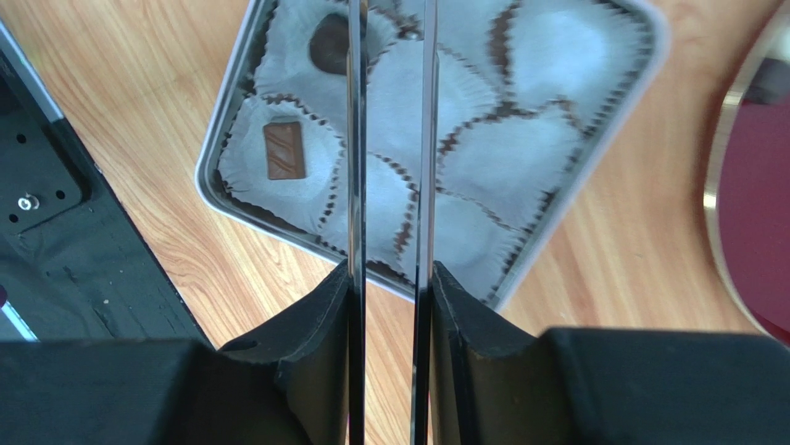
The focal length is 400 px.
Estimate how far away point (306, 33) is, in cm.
21.3
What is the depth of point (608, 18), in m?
0.20
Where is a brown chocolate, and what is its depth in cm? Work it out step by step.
Position in the image: (281, 133)
Edges: (281, 123), (287, 178)
Span in pixels = √((287 - 281)² + (178 - 123)²) = 55 px
True span ≈ 3.3 cm
Distance from the camera = focal length · true span / span in pixels = 400 · 3.3 / 55 = 24.0 cm
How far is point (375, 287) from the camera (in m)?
0.28
